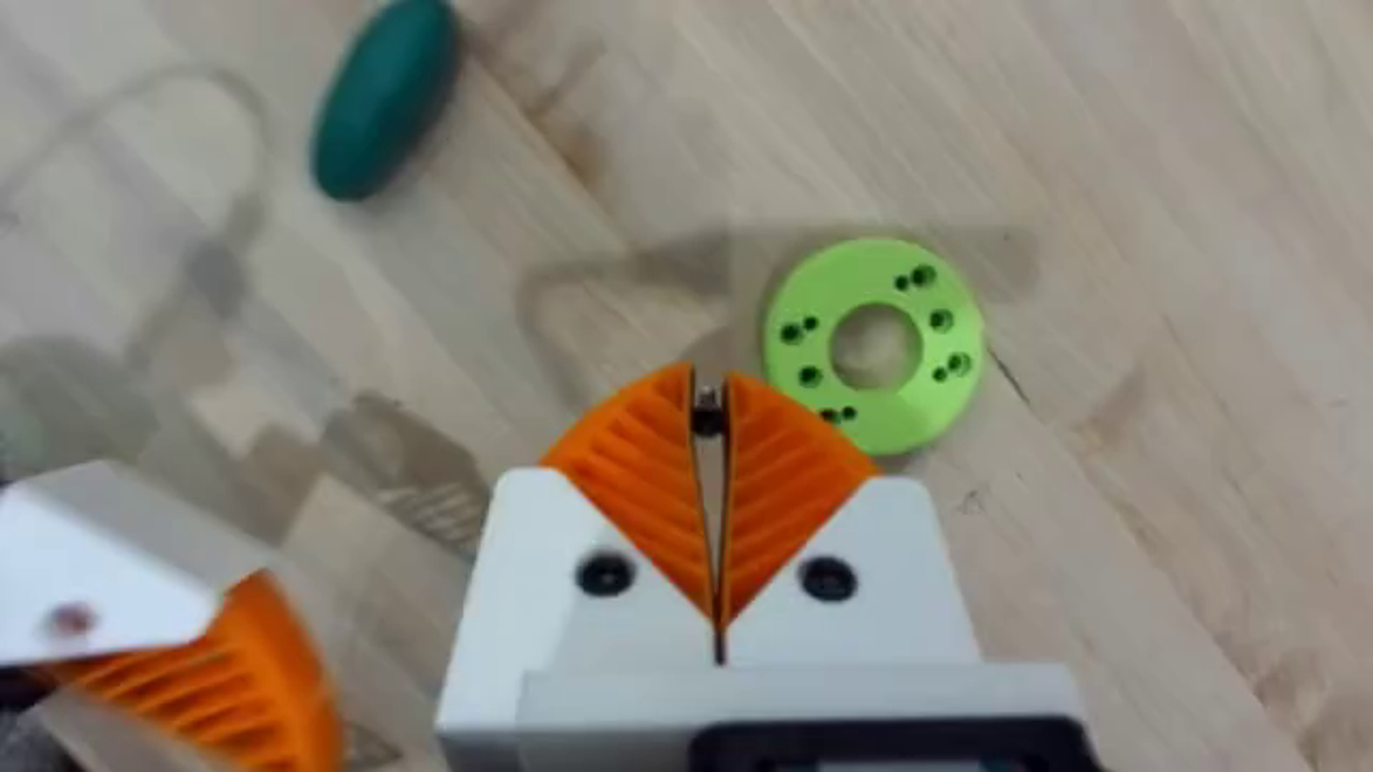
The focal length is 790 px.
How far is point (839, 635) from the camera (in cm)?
10.8
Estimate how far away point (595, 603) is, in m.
0.12
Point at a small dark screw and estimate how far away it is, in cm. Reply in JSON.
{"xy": [827, 575], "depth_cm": 12.1}
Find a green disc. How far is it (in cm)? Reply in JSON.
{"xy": [869, 271], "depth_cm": 31.9}
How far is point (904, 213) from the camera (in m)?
0.33
